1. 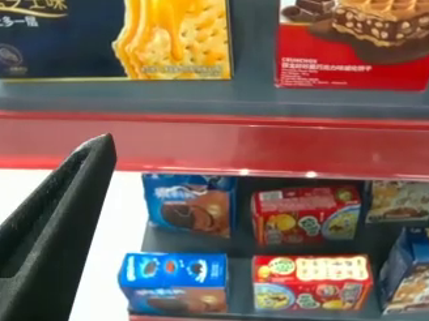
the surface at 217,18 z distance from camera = 25 centimetres
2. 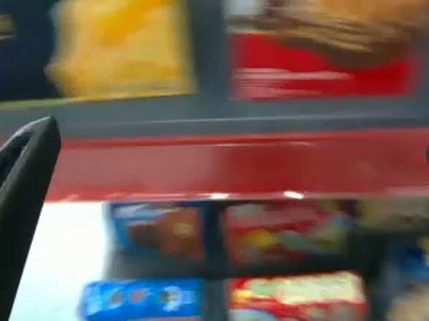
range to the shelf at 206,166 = 28 centimetres
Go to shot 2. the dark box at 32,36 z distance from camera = 25 centimetres
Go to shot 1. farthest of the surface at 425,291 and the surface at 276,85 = the surface at 425,291
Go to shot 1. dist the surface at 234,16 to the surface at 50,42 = 13 centimetres
